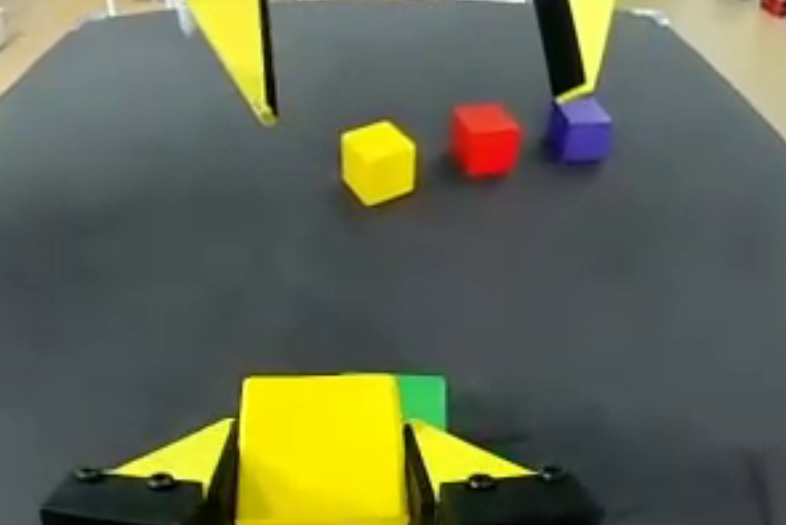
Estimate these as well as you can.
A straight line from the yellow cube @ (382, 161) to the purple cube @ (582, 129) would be 5 inches long.
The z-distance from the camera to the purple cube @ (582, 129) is 13 inches.
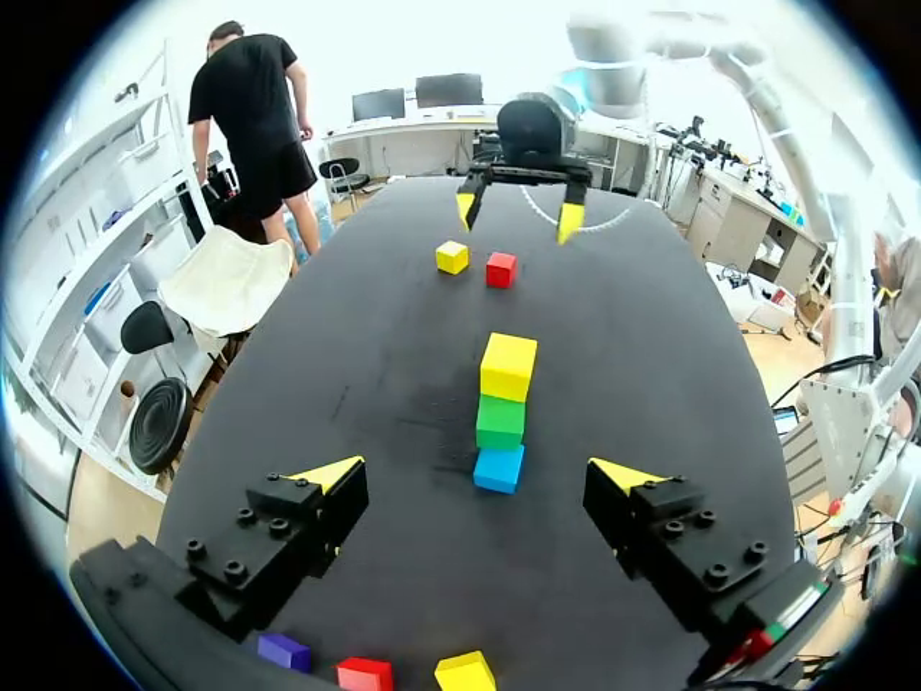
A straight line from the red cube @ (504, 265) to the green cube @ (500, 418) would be 8 inches long.
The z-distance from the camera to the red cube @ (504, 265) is 14 inches.
